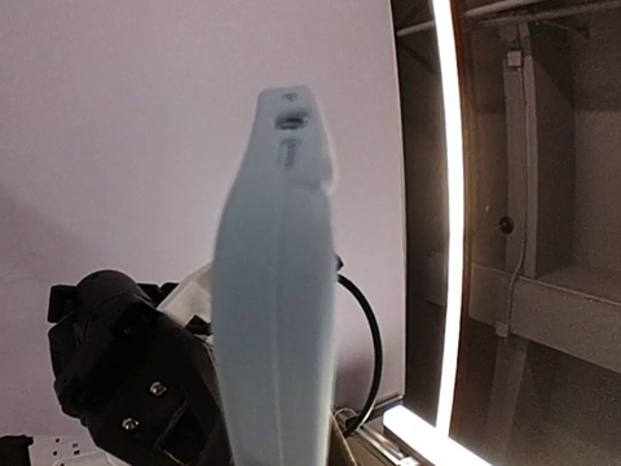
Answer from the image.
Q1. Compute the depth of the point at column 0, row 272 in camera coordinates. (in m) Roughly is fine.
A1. 0.6

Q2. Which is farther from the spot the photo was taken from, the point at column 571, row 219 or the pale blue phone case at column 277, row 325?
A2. point at column 571, row 219

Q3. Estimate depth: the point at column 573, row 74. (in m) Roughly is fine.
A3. 2.2

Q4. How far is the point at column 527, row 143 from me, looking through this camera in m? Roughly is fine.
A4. 2.2

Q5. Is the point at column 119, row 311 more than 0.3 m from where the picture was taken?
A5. No

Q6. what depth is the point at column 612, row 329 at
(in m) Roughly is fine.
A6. 1.8

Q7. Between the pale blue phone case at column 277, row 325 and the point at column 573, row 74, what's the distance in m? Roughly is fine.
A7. 2.8

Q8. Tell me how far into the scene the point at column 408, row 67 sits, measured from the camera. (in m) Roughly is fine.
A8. 2.8

